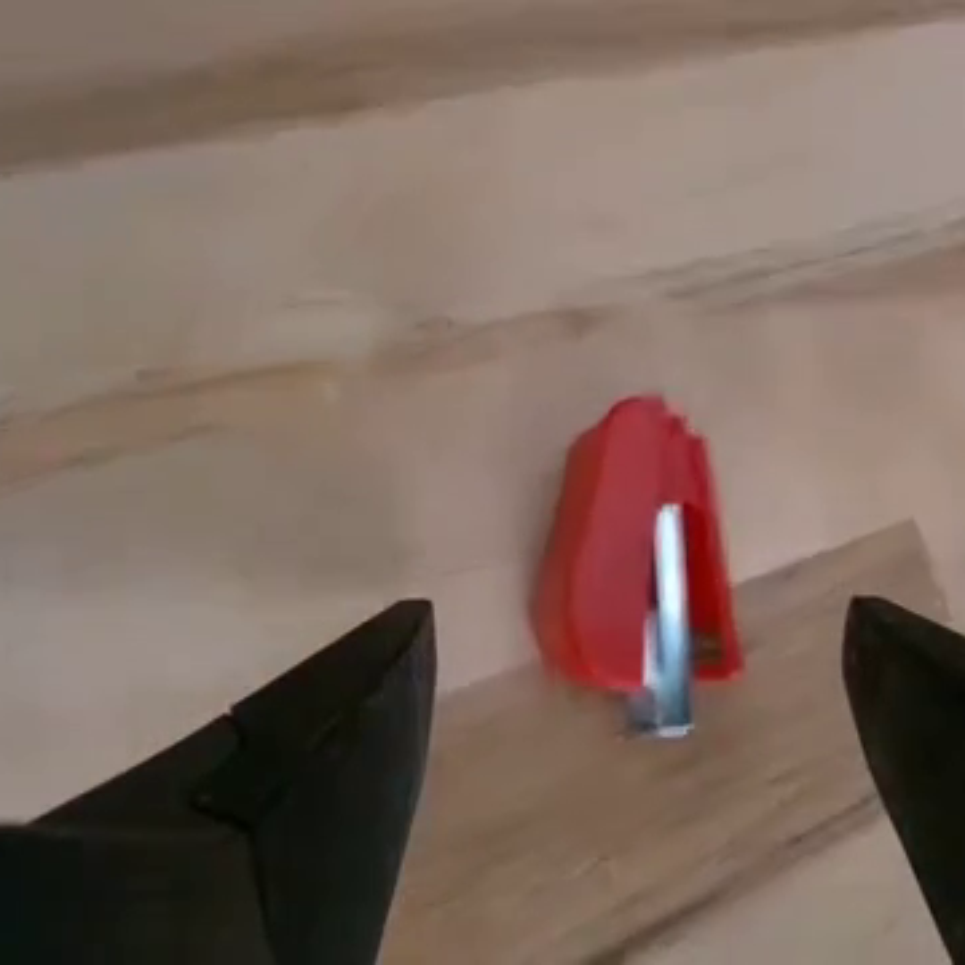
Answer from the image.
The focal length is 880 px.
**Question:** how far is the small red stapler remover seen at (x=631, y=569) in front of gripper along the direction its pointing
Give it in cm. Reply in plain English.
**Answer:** Along where the gripper points, the separation between its tips and the small red stapler remover seen at (x=631, y=569) is 0.9 cm.

